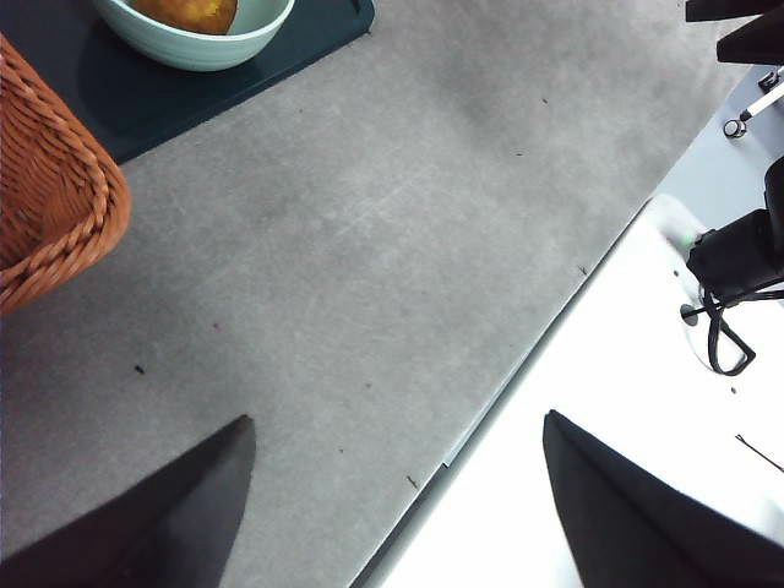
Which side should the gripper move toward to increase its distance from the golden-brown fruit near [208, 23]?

right

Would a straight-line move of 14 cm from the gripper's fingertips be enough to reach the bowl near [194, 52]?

no

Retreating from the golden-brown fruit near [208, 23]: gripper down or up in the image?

down

